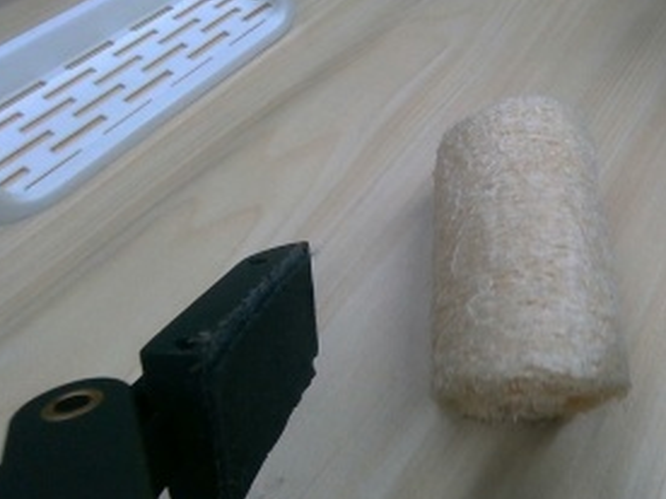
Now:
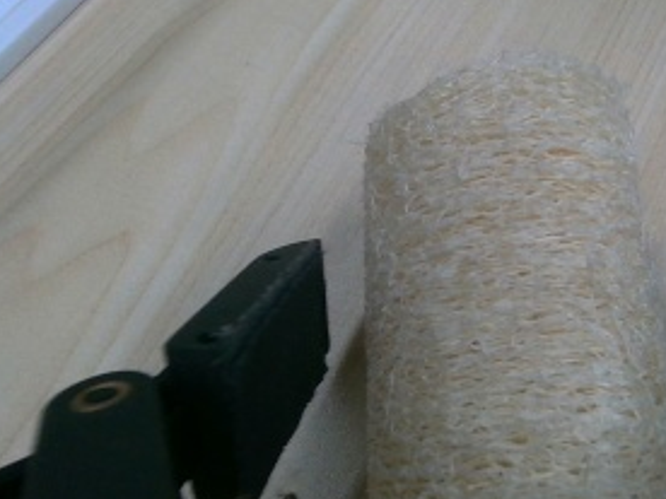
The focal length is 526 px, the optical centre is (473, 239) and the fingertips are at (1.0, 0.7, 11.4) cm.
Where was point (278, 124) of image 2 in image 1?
[365, 150]
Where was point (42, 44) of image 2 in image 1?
[207, 92]
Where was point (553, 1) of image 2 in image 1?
[549, 95]
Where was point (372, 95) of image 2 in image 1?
[427, 140]
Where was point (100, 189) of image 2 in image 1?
[242, 179]
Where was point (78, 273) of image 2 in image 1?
[224, 228]
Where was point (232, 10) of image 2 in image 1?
[338, 81]
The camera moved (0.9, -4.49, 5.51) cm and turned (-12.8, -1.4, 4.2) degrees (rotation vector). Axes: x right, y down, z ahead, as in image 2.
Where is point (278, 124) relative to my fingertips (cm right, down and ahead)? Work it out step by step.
In image 1: (365, 150)
Lens distortion: small
With the camera's turn undone = (365, 150) rotated by (12.8, 1.4, -4.2) degrees = (361, 32)
Parallax in y = 32 - 124 = -92 px
Pixels from centre = 32 - 239 = -207 px
Depth = (focal length * move down - pixels from centre * move ahead) / parallax = (526 * (-4.49) - (-207) * 5.51) / (-92) = (-2361.74 - (-1140.57)) / (-92) = -1221.17 / (-92) = 13.3 cm
Right of the camera = (x - centre x) * depth / focal length = (278 - 473) * 13.3 / 526 = -4.9 cm
Down from the camera = (y - centre y) * depth / focal length = (124 - 239) * 13.3 / 526 = -2.9 cm
From the fingertips = (right, down, depth) - fingertips = (-4.9, -2.9, 13.3) - (1.0, 0.7, 11.4) = (-5.9, -3.6, 1.9) cm
Would closing now pinch that exact spot? no
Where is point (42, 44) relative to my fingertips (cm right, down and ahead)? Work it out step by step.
In image 1: (207, 92)
Lens distortion: small
With the camera's turn undone = (207, 92) rotated by (12.8, 1.4, -4.2) degrees = (185, -21)
Parallax in x = 185 - 42 = 143 px
Pixels from centre = 185 - 473 = -288 px
Depth = (focal length * move right - pixels from centre * move ahead) / parallax = (526 * 0.9 - (-288) * 5.51) / 143 = (473.4 - (-1586.88)) / 143 = 2060.28 / 143 = 14.4 cm
Right of the camera = (x - centre x) * depth / focal length = (42 - 473) * 14.4 / 526 = -11.8 cm
Down from the camera = (y - centre y) * depth / focal length = (44 - 239) * 14.4 / 526 = -5.3 cm
From the fingertips = (right, down, depth) - fingertips = (-11.8, -5.3, 14.4) - (1.0, 0.7, 11.4) = (-12.8, -6.0, 3.0) cm
Would closing now pinch that exact spot? no
